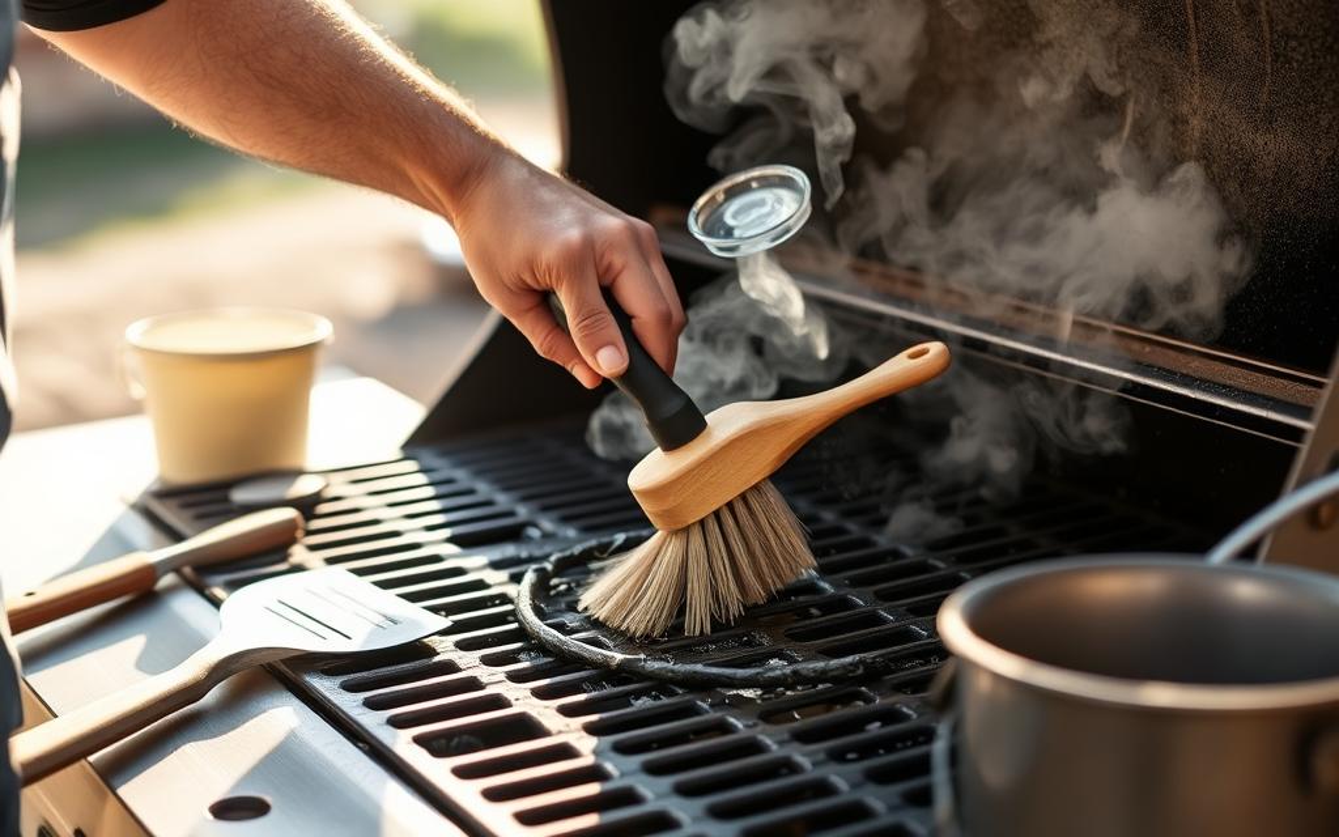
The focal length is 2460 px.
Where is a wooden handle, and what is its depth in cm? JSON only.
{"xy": [762, 440], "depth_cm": 143.5}
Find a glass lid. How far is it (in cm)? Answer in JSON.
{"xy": [751, 211], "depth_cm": 151.8}
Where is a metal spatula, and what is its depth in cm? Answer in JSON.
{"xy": [230, 653], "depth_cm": 134.9}
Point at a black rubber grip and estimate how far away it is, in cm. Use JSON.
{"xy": [653, 389], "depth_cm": 143.2}
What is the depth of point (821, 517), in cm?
162.1
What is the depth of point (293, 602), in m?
1.426
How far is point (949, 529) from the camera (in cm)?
158.6
